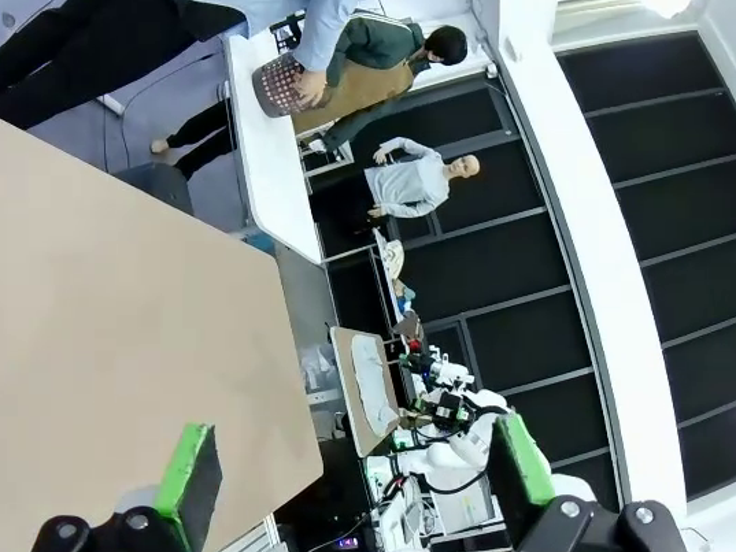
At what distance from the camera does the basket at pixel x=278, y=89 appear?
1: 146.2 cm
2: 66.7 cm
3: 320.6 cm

1

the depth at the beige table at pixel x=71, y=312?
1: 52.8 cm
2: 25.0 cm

1

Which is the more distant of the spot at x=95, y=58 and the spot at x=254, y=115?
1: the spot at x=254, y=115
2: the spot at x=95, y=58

1

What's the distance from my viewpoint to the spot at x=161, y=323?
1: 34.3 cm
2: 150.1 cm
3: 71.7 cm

3

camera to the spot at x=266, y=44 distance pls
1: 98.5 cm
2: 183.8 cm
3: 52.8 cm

2

